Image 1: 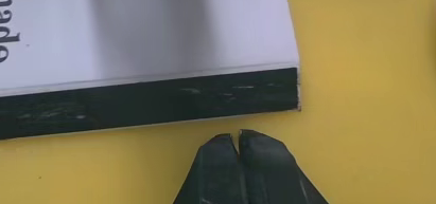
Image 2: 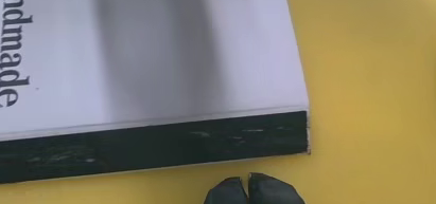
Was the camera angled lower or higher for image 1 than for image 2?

lower

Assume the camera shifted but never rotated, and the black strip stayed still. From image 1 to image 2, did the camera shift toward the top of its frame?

yes

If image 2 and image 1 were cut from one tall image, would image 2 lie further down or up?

up

